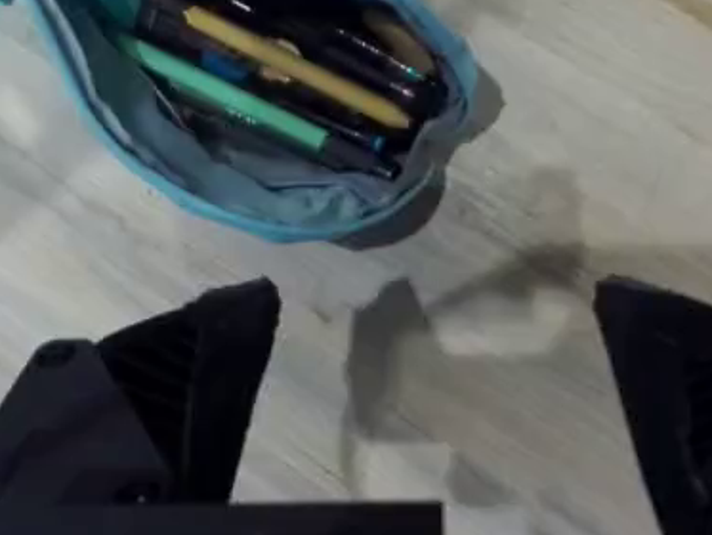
3D dist pixel (615, 516) to the yellow pen at (291, 69): 25.3 cm
the green pen at (226, 100) depth: 31.8 cm
lens-to-bag at (262, 201) distance: 28.0 cm
pixel (23, 140) compared to pixel (262, 134), nearer: Pixel (262, 134)
distance from the green pen at (226, 100) to the bag at (262, 201): 6.5 cm
